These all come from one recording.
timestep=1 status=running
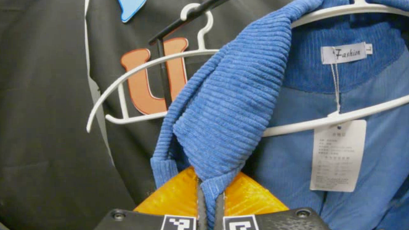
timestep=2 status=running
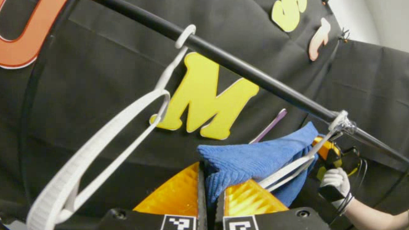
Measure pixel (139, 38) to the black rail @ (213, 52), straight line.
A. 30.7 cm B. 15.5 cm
A
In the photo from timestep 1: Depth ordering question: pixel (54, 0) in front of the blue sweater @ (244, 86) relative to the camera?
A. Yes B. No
B
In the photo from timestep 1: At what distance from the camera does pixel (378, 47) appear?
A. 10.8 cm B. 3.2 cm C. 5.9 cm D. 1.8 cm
A
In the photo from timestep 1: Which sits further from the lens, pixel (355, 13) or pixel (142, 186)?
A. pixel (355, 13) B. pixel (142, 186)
B
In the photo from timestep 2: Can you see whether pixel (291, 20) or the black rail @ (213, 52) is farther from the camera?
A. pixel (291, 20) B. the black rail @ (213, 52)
A
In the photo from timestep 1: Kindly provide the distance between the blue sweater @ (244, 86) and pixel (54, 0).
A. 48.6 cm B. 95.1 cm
B
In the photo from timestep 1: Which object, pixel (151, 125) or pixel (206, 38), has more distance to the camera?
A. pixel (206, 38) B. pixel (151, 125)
B
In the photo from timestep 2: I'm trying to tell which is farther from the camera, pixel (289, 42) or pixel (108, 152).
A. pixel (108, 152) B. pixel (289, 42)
B
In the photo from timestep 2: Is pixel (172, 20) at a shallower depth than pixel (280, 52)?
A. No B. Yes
B
